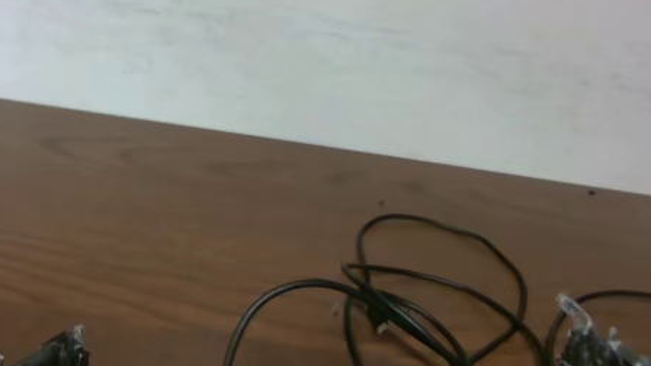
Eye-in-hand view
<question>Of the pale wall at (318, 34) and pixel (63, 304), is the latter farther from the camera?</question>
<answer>no</answer>
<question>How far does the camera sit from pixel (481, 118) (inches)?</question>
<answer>around 23.1 in</answer>
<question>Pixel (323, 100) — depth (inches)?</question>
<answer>around 23.1 in</answer>
